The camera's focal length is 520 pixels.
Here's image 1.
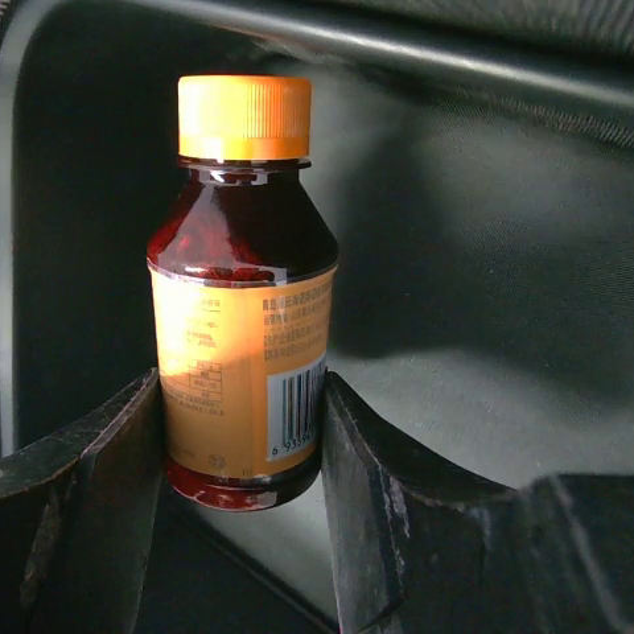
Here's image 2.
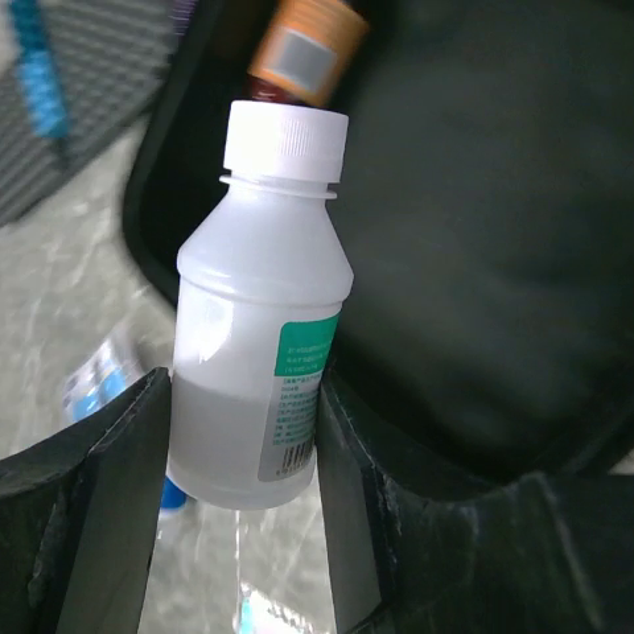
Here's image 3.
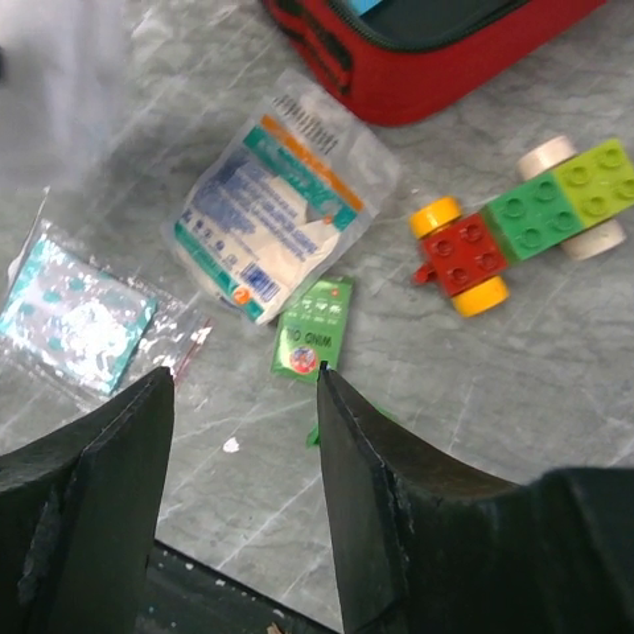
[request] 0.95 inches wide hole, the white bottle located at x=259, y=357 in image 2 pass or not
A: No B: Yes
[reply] A: No
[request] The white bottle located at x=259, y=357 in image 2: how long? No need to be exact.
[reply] 4 inches.
